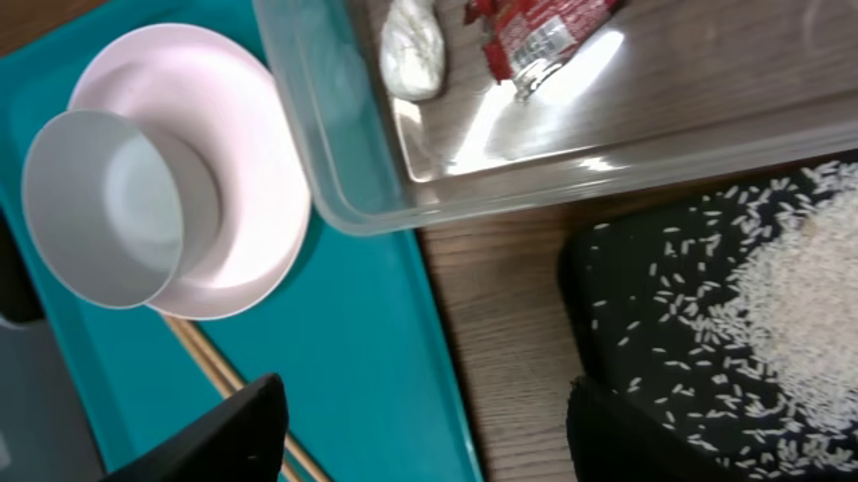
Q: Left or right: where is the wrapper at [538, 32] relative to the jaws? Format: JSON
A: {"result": "right"}
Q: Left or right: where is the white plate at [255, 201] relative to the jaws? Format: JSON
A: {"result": "left"}
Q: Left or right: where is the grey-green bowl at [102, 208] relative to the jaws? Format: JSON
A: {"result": "left"}
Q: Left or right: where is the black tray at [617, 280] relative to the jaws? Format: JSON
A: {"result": "right"}
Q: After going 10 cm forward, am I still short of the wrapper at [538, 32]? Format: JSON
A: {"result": true}
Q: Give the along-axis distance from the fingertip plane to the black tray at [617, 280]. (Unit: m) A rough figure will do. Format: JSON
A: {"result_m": 0.14}
